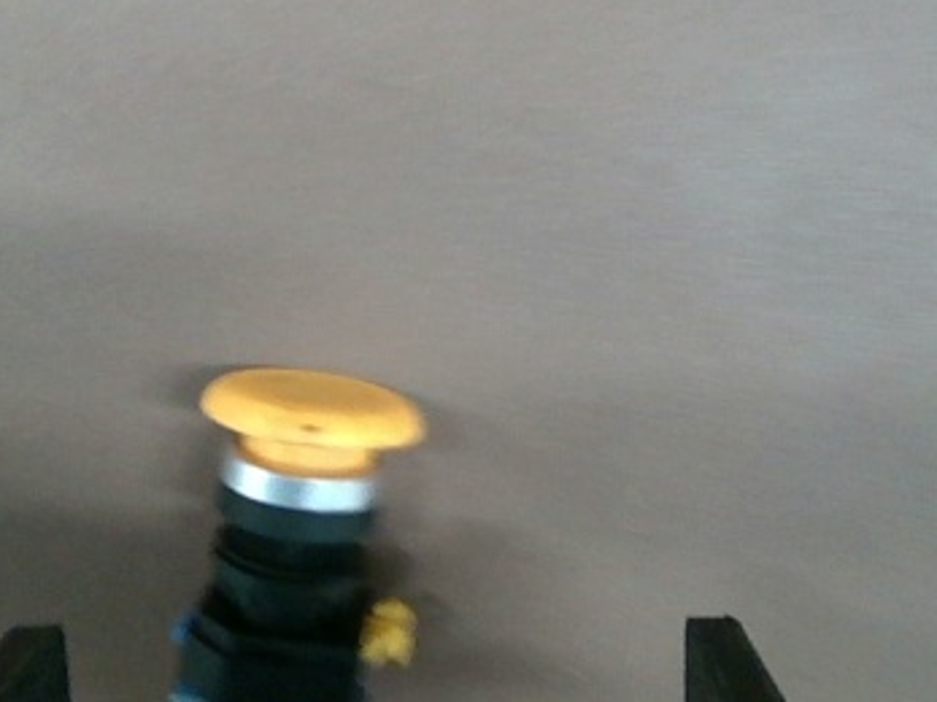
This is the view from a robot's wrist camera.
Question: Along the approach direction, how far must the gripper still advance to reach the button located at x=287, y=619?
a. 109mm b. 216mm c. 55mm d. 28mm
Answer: d. 28mm

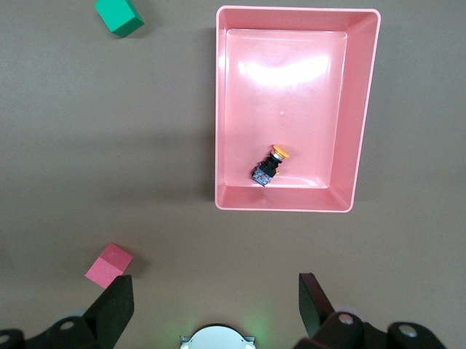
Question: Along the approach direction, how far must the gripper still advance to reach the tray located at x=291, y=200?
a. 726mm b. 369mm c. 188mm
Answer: b. 369mm

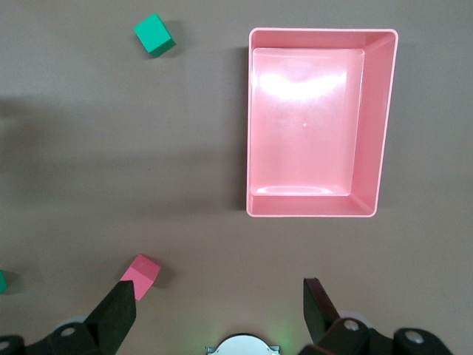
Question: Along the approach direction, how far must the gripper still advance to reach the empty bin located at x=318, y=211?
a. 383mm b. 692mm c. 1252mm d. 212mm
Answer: a. 383mm

